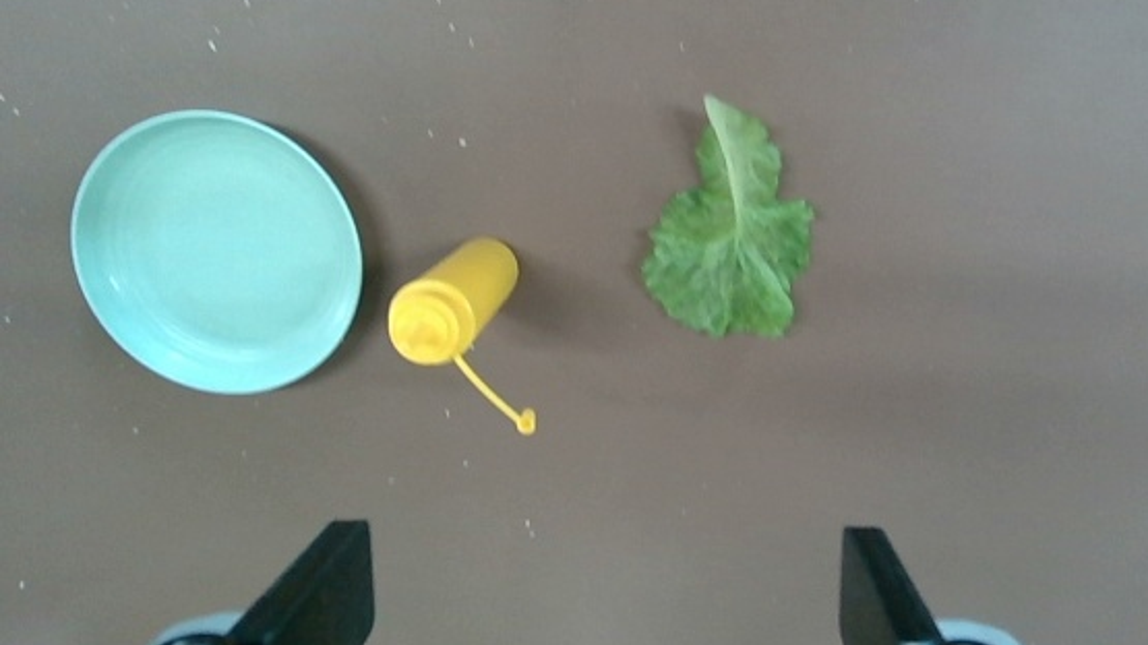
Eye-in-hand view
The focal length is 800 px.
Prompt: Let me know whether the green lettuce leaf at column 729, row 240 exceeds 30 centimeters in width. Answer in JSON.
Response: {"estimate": false}

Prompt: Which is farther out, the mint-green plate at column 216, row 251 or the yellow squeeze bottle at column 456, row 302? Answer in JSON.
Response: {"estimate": "mint-green plate"}

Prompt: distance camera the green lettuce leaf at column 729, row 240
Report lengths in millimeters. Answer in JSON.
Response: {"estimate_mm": 547}

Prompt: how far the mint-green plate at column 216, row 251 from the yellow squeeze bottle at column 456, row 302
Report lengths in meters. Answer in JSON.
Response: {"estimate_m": 0.246}

